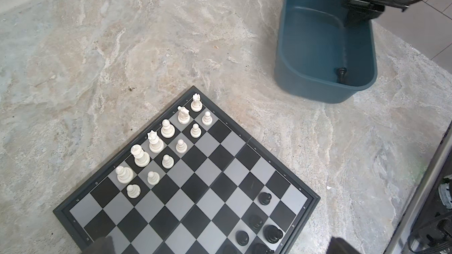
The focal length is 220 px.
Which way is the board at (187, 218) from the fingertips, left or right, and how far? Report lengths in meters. From here, 0.039 m to the left.
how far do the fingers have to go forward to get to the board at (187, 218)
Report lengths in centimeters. I'd say 14.5 cm.
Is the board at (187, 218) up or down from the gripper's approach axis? Shift down.
